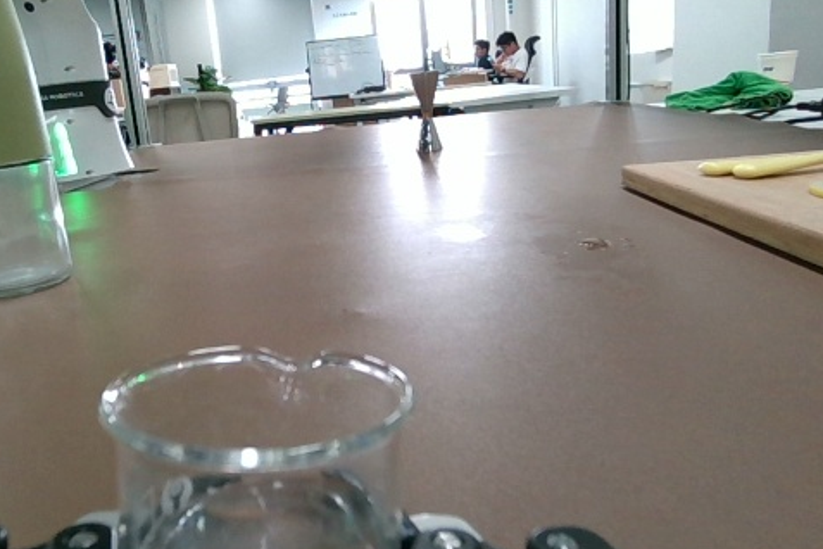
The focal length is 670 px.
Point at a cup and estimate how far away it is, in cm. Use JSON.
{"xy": [263, 517], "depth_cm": 13.5}
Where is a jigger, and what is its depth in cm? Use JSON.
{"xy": [423, 82], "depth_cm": 81.6}
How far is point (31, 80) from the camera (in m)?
0.435
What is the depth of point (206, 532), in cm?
13.1
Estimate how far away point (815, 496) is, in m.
0.167
